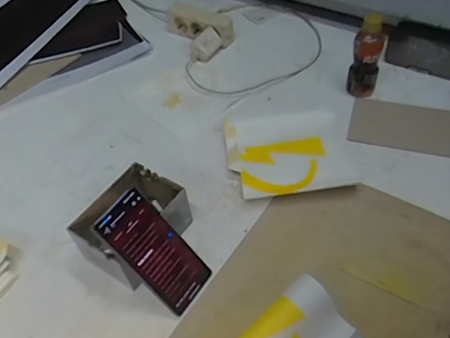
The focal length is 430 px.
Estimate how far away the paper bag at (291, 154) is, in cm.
69.3
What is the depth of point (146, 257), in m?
0.542
